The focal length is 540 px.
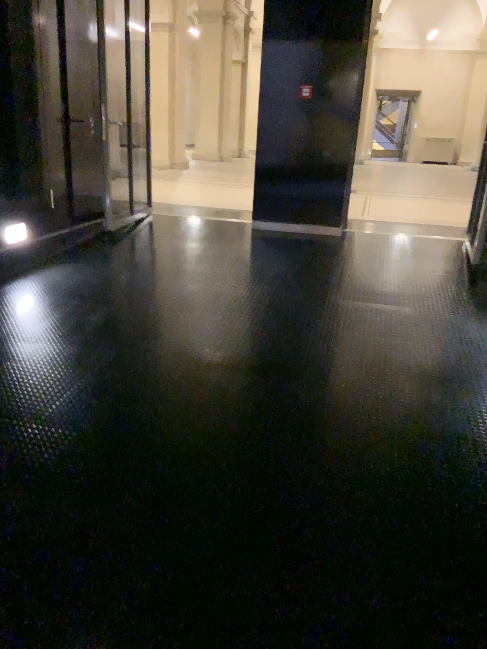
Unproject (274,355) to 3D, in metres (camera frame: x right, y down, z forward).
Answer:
(0.19, 0.23, 3.26)

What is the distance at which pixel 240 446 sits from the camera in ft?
7.93

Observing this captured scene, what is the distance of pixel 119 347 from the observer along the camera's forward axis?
3.26 m

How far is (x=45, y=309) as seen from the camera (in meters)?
3.84

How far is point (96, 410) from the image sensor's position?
262cm

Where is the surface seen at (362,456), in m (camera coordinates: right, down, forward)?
(0.53, 0.61, 2.37)

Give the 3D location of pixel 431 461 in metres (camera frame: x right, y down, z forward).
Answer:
(0.82, 0.63, 2.35)

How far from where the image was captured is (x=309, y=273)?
4.70m

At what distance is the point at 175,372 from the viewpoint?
3023 millimetres

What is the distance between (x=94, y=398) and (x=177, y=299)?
146 centimetres

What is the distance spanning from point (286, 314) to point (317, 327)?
11.1 inches

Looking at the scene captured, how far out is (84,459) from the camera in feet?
7.51

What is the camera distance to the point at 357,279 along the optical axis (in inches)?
184

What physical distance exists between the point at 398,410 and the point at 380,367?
45 centimetres

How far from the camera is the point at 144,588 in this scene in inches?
67.1
